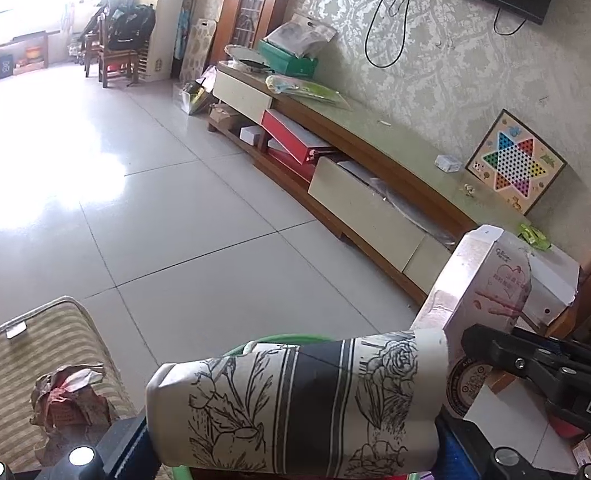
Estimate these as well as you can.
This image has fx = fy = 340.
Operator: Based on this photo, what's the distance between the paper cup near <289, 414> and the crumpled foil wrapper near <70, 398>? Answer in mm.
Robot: Around 174 mm, point to point.
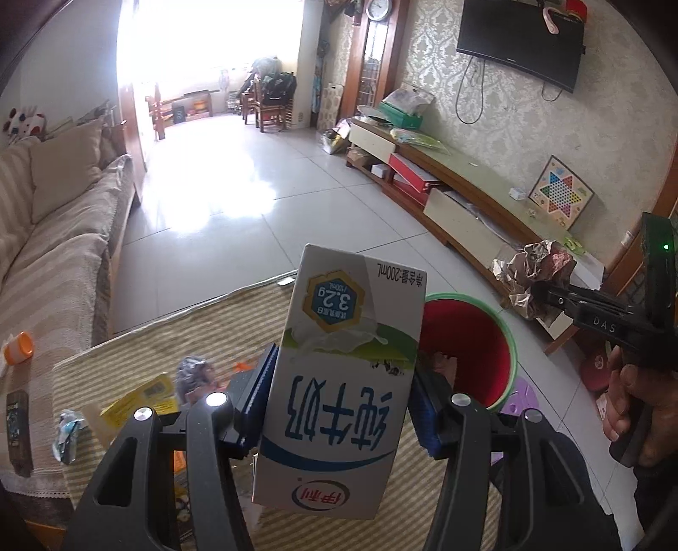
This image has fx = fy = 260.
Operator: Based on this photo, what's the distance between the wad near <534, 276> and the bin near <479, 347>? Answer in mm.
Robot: Around 331 mm, point to point.
